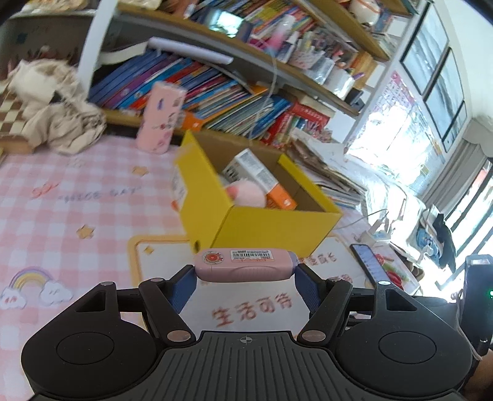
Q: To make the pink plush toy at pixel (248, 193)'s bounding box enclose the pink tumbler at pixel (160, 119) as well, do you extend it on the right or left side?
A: Left
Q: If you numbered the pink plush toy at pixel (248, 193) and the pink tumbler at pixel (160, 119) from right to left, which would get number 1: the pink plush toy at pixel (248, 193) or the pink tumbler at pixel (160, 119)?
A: The pink plush toy
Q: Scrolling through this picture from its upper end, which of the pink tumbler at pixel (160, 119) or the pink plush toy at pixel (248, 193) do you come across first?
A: The pink tumbler
